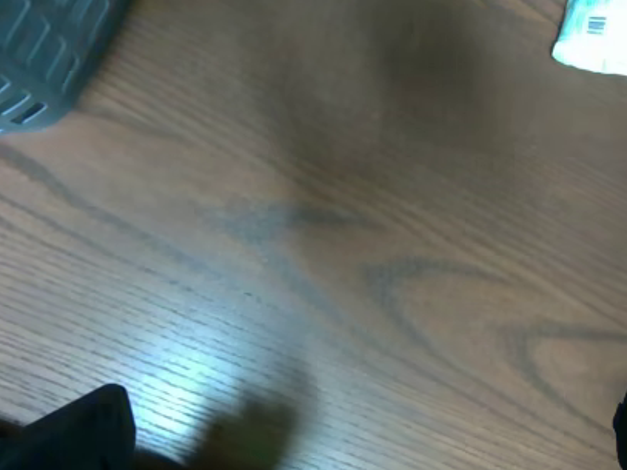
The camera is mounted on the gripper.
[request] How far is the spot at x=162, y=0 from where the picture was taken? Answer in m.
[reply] 0.333 m.
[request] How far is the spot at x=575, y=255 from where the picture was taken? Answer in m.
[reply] 0.352 m.
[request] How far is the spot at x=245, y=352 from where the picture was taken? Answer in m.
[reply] 0.326 m.
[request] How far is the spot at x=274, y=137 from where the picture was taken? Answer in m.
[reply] 0.335 m.
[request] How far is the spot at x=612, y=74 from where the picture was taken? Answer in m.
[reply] 0.362 m.
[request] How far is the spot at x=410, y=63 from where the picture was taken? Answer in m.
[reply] 0.347 m.
